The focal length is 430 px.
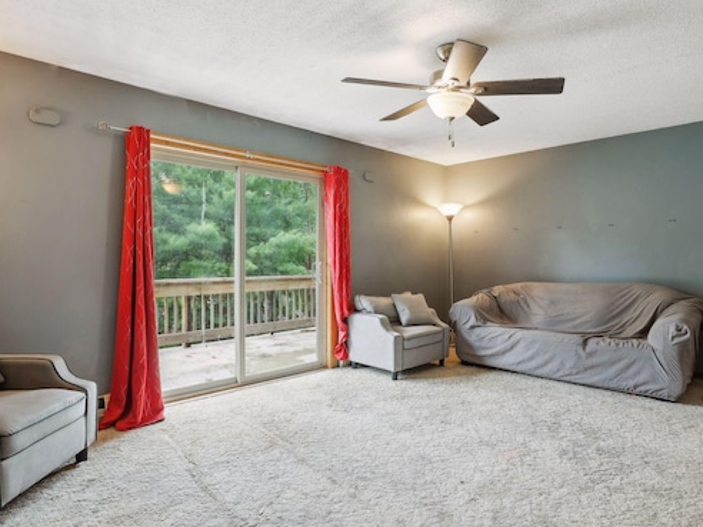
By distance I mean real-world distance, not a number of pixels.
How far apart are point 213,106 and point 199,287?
5.29 feet

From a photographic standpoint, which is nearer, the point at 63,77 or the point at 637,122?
the point at 63,77

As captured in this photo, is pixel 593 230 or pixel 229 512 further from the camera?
pixel 593 230

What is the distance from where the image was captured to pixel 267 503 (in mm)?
2100

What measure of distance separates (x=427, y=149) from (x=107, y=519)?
455 centimetres

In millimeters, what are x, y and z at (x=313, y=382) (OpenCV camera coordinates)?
(-346, 1135, 4174)

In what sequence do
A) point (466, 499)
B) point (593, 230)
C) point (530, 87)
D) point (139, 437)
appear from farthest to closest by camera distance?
point (593, 230) > point (139, 437) > point (530, 87) > point (466, 499)

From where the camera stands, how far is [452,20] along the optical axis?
7.85 ft

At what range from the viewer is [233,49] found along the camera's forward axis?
2885 millimetres

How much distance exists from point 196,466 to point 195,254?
6.45ft

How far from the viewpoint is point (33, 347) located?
3098 millimetres

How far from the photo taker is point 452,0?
2210 mm

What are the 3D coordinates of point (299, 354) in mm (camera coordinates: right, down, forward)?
(-549, 998, 4777)

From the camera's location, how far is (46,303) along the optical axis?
3.15 metres

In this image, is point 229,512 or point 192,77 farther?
point 192,77

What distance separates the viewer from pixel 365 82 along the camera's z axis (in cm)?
246

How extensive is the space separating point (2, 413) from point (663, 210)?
5.39m

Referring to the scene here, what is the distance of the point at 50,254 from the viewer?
10.4 feet

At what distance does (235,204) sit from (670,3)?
11.5ft

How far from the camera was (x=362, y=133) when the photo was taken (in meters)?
4.66

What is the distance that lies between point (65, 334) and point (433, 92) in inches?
118

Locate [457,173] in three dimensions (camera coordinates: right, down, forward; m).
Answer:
(1.51, -1.26, 6.00)

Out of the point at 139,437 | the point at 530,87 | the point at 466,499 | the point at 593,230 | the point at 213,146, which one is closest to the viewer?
the point at 466,499
